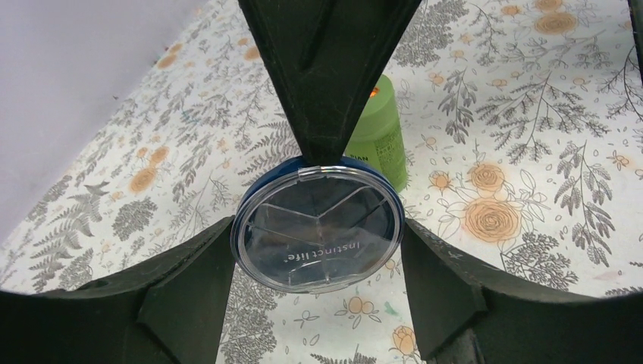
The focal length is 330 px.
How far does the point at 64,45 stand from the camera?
1.663ft

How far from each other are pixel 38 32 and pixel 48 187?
9.01 inches

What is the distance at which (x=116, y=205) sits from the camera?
16.40 inches

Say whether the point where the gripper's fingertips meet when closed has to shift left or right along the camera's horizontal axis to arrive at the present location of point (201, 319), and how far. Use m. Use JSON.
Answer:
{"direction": "left", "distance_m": 0.036}

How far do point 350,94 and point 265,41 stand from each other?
31 mm

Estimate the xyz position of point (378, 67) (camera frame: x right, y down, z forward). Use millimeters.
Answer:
(18, -37, 103)

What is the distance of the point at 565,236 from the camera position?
9.35 inches

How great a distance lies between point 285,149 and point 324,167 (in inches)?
10.50

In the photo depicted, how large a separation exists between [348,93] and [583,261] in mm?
227

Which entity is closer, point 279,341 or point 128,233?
point 279,341

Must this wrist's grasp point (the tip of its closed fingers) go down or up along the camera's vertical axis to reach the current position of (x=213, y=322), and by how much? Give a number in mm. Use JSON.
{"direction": "down", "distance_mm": 29}

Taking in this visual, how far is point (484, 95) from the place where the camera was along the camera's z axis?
1.096ft

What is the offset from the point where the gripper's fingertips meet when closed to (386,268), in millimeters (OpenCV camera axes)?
(54, 49, 116)

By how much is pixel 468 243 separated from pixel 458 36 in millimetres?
271

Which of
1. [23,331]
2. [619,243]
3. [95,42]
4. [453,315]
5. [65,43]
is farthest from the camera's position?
[95,42]

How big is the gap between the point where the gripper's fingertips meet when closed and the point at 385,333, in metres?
0.136

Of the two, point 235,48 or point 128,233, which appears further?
point 235,48

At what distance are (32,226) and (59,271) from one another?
122 mm

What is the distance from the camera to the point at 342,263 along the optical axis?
148 millimetres

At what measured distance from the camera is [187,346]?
9.2 cm

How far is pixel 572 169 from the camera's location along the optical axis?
263 mm

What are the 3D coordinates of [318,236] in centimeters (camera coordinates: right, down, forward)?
(-0.2, 2.1, 13.6)

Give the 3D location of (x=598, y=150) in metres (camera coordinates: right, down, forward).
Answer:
(0.227, -0.029, 0.265)

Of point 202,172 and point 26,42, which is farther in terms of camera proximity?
point 26,42

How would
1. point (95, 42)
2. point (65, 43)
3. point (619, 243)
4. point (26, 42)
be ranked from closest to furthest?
point (619, 243)
point (26, 42)
point (65, 43)
point (95, 42)

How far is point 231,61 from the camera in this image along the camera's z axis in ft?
1.752

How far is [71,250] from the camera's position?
39.6 cm
